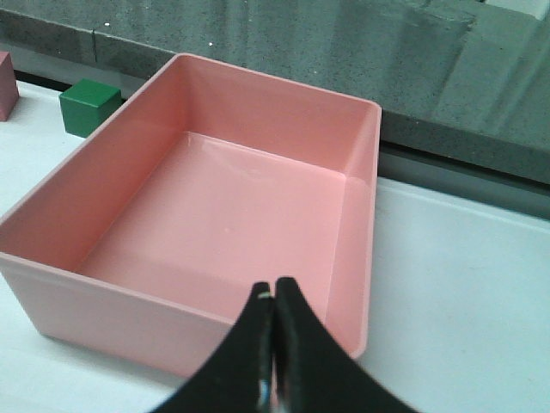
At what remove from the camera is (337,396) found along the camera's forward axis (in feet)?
0.21

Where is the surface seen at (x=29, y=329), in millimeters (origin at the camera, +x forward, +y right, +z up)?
(324, -184, -100)

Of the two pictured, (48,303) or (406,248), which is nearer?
(48,303)

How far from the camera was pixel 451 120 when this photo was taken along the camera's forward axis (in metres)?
0.50

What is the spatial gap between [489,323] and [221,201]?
291 mm

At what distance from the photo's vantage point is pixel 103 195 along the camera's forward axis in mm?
385

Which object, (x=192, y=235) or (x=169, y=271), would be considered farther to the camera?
(x=192, y=235)

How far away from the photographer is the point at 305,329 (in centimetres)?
8.5

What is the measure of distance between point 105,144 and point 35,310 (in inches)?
5.67

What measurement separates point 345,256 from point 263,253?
8.4 cm

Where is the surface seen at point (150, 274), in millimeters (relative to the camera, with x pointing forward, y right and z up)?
(376, -107, -68)

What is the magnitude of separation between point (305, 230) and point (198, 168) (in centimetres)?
14.8

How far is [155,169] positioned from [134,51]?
0.15 meters

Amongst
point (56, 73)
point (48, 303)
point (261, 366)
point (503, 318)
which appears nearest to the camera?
point (261, 366)

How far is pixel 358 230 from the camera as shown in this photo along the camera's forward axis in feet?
1.20

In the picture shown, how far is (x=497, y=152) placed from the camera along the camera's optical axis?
1.615 feet

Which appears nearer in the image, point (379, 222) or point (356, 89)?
point (379, 222)

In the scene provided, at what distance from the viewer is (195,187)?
47.1cm

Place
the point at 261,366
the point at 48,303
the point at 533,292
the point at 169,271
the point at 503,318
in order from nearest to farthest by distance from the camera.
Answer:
1. the point at 261,366
2. the point at 48,303
3. the point at 169,271
4. the point at 503,318
5. the point at 533,292

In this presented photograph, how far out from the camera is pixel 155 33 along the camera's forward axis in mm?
534

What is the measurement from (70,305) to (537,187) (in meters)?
0.53

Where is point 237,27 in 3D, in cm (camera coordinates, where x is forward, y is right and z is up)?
(60.0, -4.9, 23.9)

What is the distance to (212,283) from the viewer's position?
37.9cm
